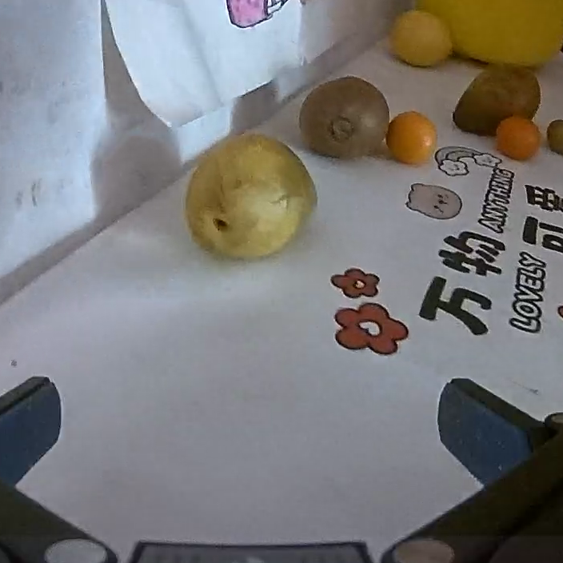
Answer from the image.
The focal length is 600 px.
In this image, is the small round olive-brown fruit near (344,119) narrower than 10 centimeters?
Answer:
yes
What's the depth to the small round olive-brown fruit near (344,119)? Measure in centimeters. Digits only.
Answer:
34.6
